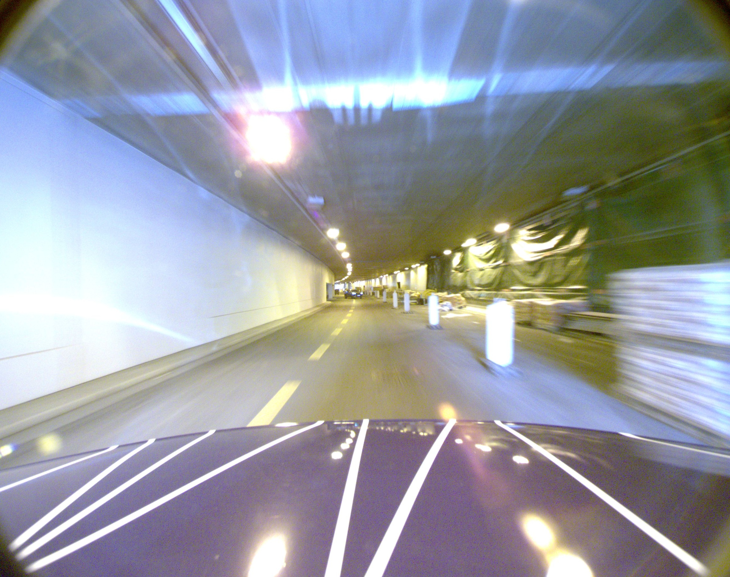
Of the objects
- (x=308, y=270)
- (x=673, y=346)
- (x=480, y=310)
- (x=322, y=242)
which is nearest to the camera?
(x=673, y=346)

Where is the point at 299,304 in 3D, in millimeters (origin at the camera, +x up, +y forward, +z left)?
(-873, 16699, 4374)

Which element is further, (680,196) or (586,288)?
(586,288)

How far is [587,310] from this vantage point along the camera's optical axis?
797 cm

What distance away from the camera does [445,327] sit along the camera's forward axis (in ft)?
33.8

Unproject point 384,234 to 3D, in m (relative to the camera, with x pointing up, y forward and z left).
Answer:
(2.92, 13.16, -0.93)

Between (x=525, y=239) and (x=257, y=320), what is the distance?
1204 cm

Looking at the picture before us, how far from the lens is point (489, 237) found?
14.9 metres

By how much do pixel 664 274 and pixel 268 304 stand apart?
42.5 ft

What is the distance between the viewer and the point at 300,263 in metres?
17.1

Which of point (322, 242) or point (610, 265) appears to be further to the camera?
point (322, 242)

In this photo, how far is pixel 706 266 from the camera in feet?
17.8

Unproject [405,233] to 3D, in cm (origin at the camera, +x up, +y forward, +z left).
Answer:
(296, 1325, -202)

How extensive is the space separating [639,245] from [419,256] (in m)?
17.3

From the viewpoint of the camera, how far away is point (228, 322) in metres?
8.31

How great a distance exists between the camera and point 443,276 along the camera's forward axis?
2402cm

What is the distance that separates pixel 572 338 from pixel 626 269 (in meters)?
2.31

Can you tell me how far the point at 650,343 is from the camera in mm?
2774

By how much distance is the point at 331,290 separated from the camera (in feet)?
135

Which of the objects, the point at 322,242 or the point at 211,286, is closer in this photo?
the point at 211,286

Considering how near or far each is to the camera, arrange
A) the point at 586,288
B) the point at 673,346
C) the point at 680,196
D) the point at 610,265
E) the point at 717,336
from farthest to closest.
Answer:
the point at 586,288, the point at 610,265, the point at 680,196, the point at 673,346, the point at 717,336

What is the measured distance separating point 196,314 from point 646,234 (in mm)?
11878

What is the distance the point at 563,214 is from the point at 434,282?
1766 cm
